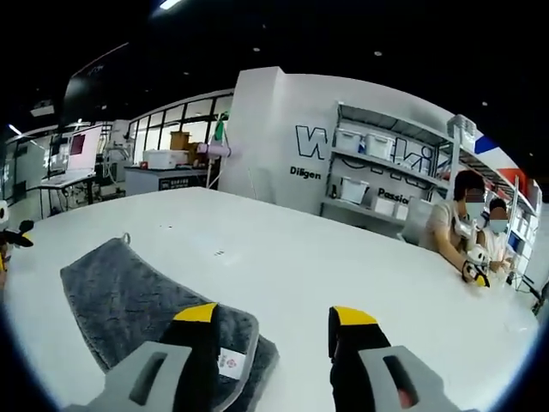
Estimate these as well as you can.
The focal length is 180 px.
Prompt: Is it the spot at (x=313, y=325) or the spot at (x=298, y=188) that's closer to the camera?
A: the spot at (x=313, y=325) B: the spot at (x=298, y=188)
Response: A

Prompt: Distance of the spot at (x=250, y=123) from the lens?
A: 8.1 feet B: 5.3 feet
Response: A

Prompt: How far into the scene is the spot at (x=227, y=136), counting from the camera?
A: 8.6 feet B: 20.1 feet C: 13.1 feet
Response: A

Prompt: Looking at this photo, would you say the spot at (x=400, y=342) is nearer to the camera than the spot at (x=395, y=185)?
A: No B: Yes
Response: B

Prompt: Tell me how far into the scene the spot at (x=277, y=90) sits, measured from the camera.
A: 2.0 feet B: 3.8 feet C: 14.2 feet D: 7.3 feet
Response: D

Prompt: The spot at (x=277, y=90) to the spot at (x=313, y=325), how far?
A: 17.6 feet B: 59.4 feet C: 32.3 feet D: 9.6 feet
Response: D

